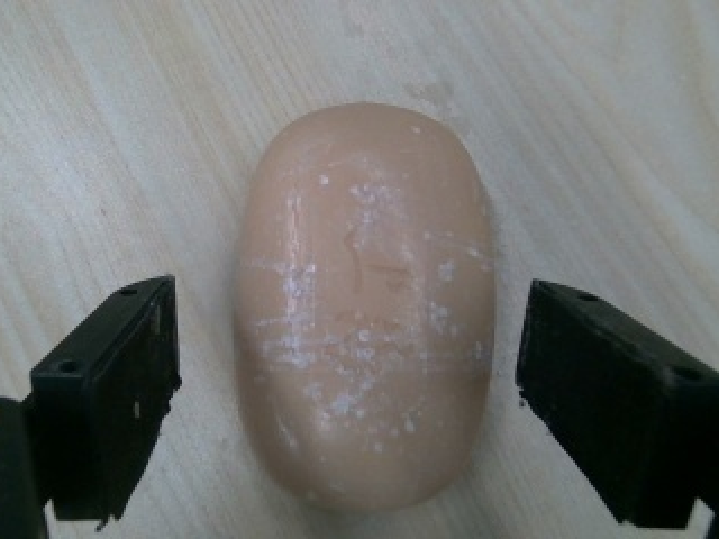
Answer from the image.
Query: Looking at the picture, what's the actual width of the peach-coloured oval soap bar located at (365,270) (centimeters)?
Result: 5.6 centimeters
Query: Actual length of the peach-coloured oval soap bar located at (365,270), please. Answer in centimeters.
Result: 9.1 centimeters
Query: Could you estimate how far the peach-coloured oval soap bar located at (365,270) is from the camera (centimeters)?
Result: 10.3 centimeters
